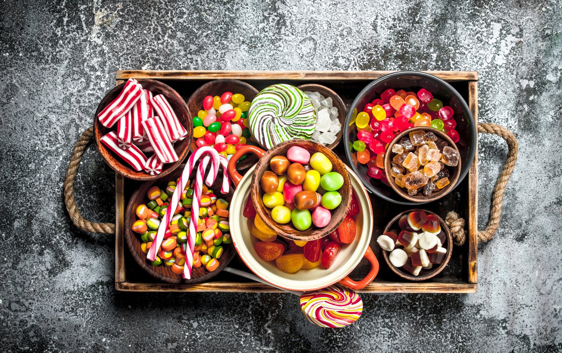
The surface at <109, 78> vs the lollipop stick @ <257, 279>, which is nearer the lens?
The lollipop stick @ <257, 279>

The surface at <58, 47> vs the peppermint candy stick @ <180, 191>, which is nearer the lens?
The peppermint candy stick @ <180, 191>

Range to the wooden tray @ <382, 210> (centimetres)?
54.8 centimetres

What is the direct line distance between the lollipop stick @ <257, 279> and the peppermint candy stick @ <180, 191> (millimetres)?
134 millimetres

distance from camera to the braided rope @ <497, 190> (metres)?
0.563 metres

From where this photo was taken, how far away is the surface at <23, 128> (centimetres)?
59.6 centimetres

